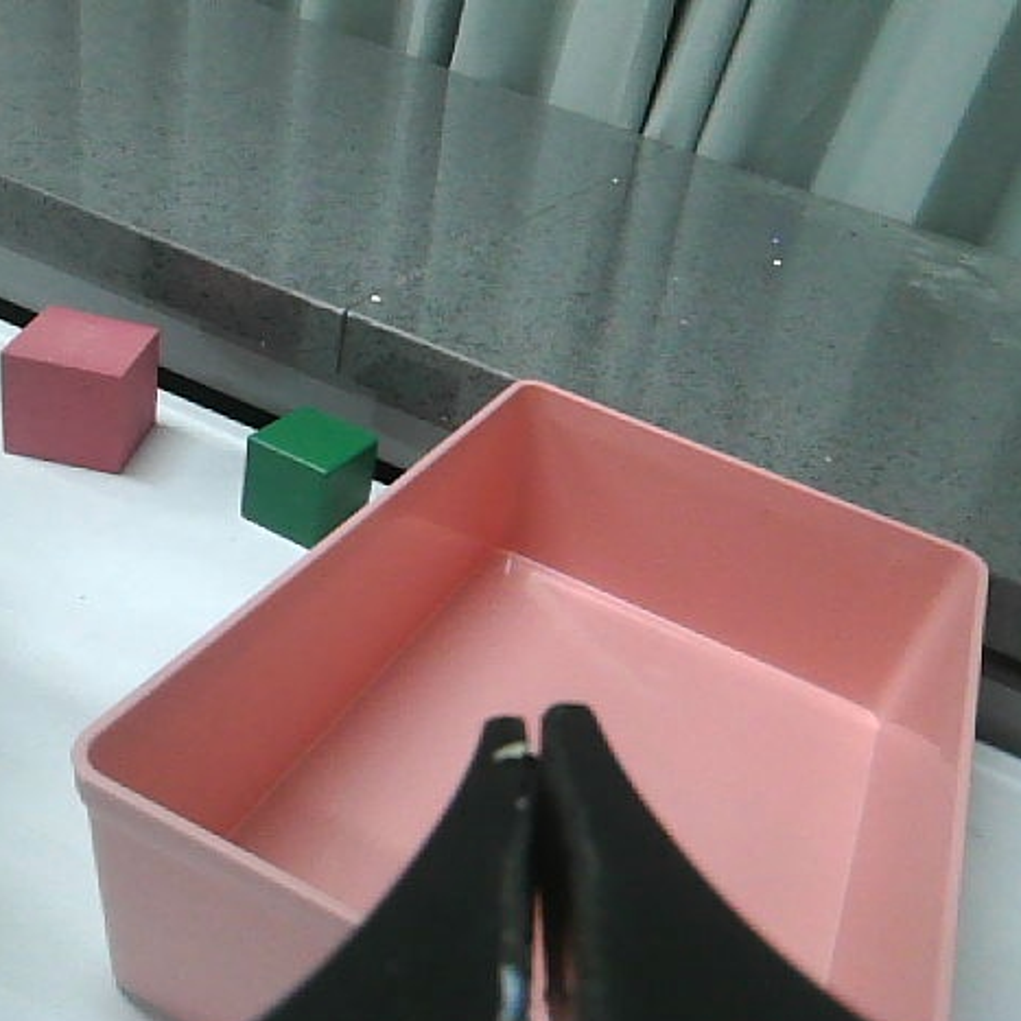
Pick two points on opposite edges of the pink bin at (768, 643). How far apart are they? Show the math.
Actual size ≈ 29.4 cm
Edge pixels: (117, 707), (972, 717)
Apparent size = √((972 - 117)² + (717 - 707)²) = 855 px
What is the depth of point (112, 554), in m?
0.52
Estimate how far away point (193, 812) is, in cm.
36.1
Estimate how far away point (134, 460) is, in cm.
58.7
